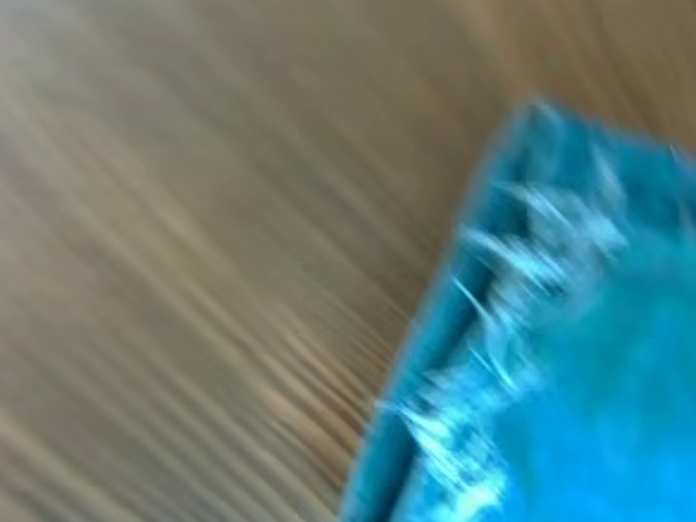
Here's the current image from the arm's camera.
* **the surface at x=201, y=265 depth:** 26.4 centimeters
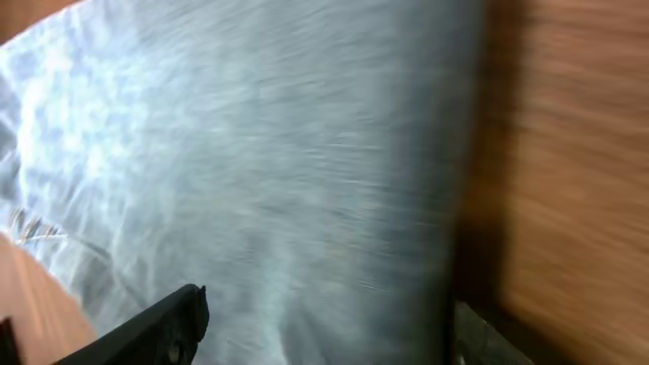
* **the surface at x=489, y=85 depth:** 9.4 centimeters
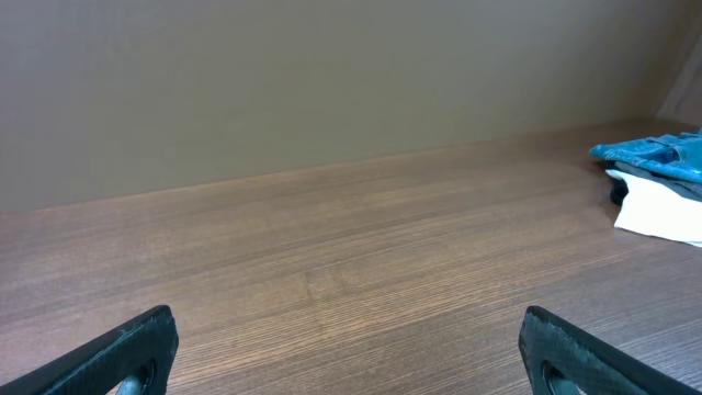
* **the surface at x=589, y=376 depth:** 6.9 centimeters
